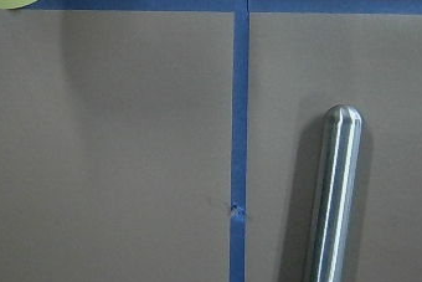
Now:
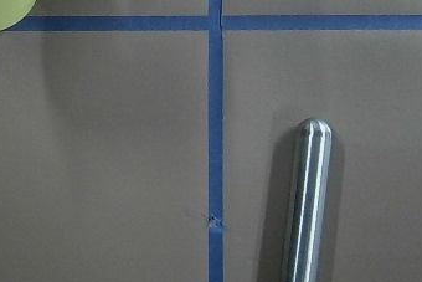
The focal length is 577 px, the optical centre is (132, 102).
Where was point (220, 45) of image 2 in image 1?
[246, 27]
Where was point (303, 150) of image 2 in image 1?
[331, 138]
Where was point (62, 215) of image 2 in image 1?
[79, 201]
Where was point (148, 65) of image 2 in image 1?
[171, 47]
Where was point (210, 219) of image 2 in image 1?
[232, 208]
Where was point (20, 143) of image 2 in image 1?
[37, 126]
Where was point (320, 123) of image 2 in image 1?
[350, 110]
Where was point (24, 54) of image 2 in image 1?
[42, 33]
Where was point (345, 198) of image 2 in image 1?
[373, 188]
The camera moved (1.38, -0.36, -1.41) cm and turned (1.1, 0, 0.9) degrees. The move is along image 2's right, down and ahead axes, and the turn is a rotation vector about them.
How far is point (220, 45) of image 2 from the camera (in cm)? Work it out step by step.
In image 1: (246, 27)
Lens distortion: small
With the camera's turn undone = (246, 27) rotated by (-1.1, 0, -0.9) degrees = (245, 36)
Shift in x = 245 − 220 = 25 px
Pixels from centre = 245 − 132 = 113 px
Depth = (focal length × move right − pixels from centre × move ahead) ÷ shift = (577 × 1.38 − 113 × (-1.41)) ÷ 25 = (796.26 − (-159.33)) ÷ 25 = 955.59 ÷ 25 = 38.2 cm
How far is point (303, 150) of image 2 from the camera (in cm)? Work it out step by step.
In image 1: (331, 138)
Lens distortion: small
With the camera's turn undone = (331, 138) rotated by (-1.1, 0, -0.9) degrees = (332, 146)
Shift in x = 332 − 303 = 29 px
Pixels from centre = 332 − 132 = 200 px
Depth = (focal length × move right − pixels from centre × move ahead) ÷ shift = (577 × 1.38 − 200 × (-1.41)) ÷ 29 = (796.26 − (-282)) ÷ 29 = 1078.26 ÷ 29 = 37.2 cm
